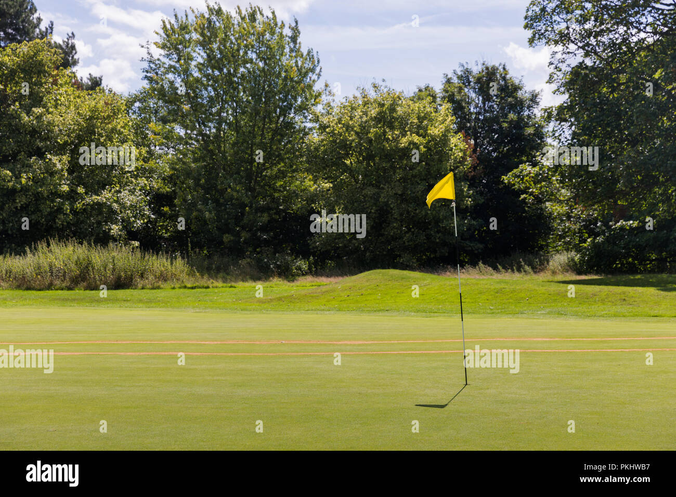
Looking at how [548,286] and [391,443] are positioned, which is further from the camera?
[548,286]

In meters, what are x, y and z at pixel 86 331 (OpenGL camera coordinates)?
(-5.08, -1.69, -12.87)

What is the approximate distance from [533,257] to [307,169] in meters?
15.8

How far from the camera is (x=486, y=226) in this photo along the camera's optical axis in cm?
4659

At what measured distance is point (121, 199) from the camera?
132 ft

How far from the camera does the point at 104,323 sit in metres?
15.1

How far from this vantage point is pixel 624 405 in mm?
5891

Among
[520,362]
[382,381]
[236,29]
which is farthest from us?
[236,29]

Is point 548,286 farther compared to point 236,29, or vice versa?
point 236,29

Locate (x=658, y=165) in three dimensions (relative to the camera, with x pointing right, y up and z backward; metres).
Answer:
(13.75, 3.56, -27.30)

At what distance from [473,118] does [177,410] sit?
4604cm

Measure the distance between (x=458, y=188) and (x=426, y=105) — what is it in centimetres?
577

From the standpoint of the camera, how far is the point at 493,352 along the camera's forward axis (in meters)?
9.24

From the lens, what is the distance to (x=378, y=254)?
3953 centimetres

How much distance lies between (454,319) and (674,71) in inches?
694

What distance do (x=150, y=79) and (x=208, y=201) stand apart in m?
11.8

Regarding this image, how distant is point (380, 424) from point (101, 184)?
3828 cm

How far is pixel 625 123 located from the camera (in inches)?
1160

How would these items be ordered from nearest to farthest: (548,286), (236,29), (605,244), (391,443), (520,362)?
(391,443) < (520,362) < (548,286) < (605,244) < (236,29)

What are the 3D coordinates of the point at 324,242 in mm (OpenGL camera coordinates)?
(-839, 411, -40281)

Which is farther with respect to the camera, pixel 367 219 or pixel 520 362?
pixel 367 219

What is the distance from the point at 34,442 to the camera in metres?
4.60
